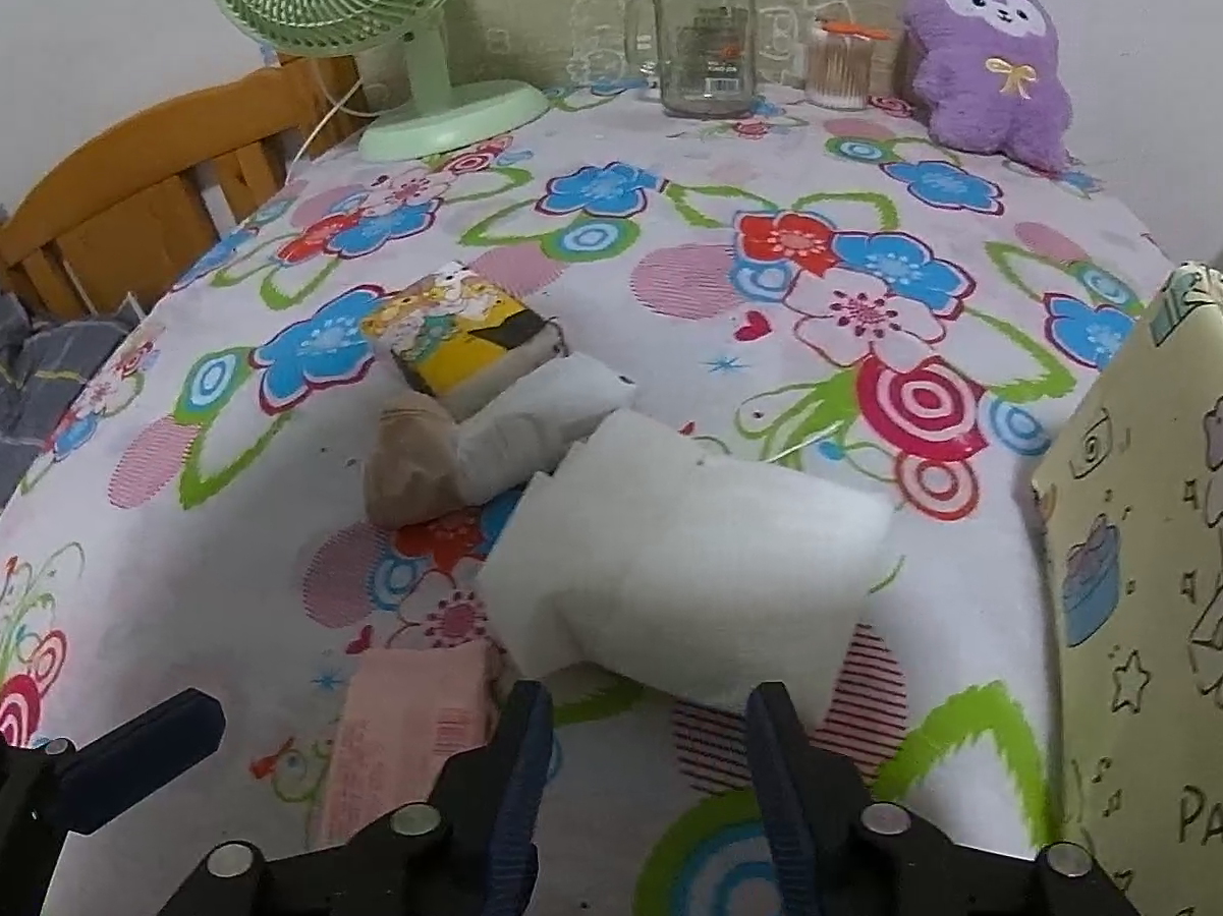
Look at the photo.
farther item, the purple plush rabbit at column 988, row 75 vs the white cloth at column 693, row 572: purple plush rabbit
object width the white cloth at column 693, row 572 (centimeters): 9
